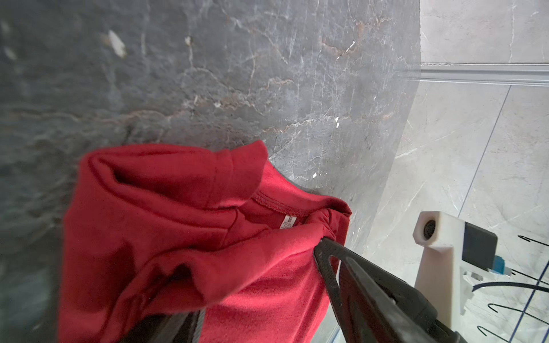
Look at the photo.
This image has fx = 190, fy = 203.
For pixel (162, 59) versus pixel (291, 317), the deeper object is pixel (291, 317).
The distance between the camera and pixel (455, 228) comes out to 0.157 m.
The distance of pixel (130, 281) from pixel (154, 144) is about 0.045 m.
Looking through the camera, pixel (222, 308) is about 0.104 m away.
